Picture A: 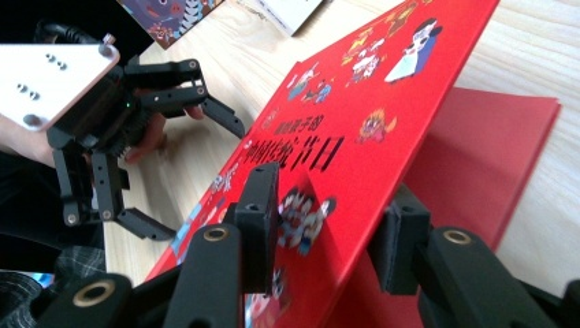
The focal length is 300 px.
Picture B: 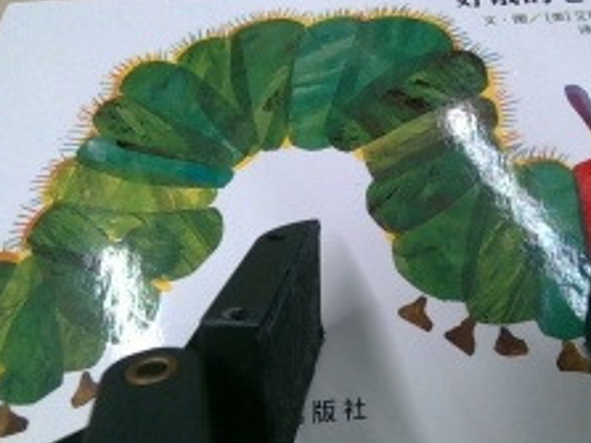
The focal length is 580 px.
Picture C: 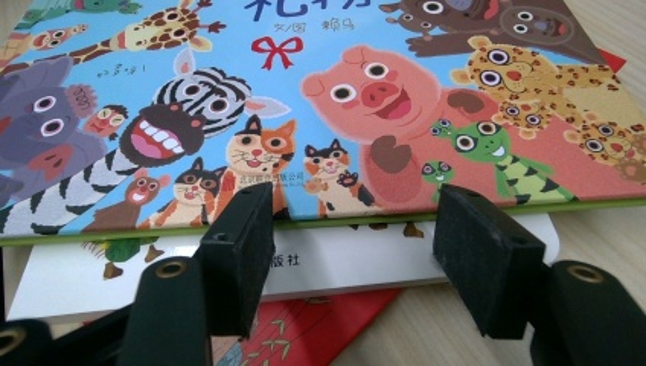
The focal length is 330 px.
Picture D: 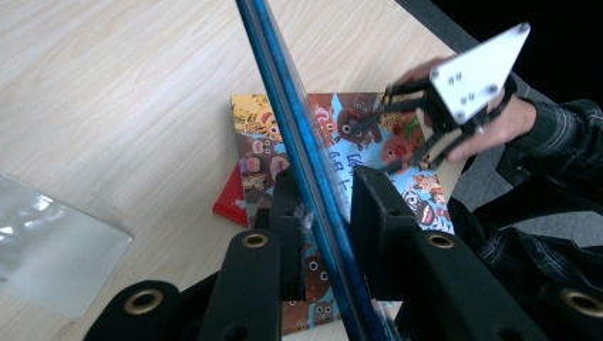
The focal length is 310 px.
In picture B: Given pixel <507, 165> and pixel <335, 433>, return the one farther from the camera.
pixel <507, 165>
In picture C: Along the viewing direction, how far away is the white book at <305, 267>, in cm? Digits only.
9.5
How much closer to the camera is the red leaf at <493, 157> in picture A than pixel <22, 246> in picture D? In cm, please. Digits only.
13.5
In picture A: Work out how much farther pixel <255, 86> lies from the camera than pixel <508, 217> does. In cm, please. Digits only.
14.5
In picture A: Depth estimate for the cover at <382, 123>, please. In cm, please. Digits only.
8.4
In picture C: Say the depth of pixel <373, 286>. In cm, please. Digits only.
9.3
